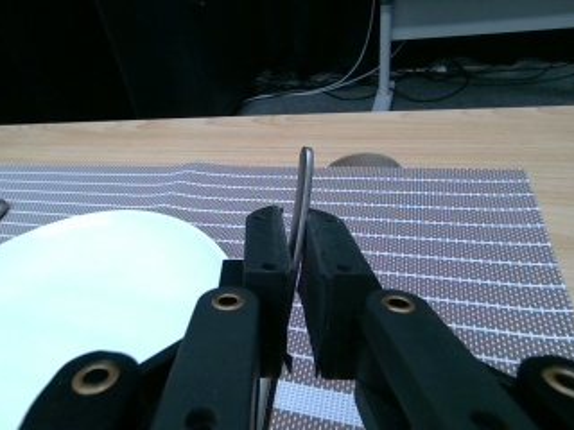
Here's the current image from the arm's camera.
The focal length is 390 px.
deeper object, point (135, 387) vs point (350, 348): point (350, 348)
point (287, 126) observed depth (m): 0.322
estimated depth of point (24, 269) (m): 0.220
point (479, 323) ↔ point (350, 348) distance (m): 0.112
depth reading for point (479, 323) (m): 0.168
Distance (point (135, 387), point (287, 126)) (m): 0.286
